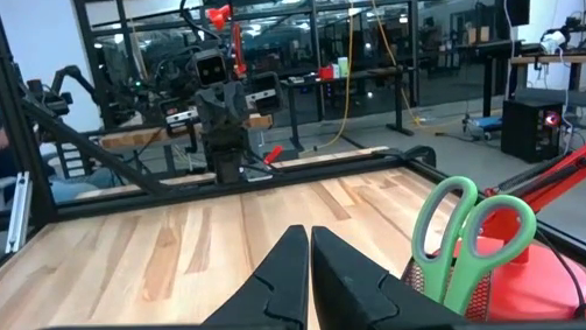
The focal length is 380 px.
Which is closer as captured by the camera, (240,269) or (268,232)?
(240,269)

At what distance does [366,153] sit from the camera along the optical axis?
0.876 meters

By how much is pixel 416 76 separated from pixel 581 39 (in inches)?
69.43

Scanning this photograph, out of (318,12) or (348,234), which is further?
(318,12)

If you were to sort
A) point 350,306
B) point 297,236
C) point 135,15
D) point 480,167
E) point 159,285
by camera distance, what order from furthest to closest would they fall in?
point 135,15 > point 480,167 > point 159,285 > point 297,236 > point 350,306

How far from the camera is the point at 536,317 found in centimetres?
31.5

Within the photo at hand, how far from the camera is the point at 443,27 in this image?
4702 millimetres

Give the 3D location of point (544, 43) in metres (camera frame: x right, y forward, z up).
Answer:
(2.126, 3.281, 1.022)

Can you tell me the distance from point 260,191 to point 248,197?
0.032m

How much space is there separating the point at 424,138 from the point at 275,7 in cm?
221.6

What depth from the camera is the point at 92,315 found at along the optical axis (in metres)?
0.413

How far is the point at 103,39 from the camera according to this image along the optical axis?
3385 mm

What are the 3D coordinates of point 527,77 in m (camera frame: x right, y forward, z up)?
(2.080, 3.441, 0.775)

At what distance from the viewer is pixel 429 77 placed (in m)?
4.801

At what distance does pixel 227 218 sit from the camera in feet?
2.105

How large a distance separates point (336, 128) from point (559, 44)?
91.48 inches

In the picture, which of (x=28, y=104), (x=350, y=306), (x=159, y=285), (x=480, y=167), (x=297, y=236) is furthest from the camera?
(x=480, y=167)

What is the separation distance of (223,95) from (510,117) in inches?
135.09

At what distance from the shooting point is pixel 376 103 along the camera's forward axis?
4.824 metres

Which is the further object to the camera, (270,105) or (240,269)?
(270,105)

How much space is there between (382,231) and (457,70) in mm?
4871

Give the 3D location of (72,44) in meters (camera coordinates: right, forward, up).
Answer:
(-2.013, 3.408, 1.096)

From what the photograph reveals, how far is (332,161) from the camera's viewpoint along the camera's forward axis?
854 mm
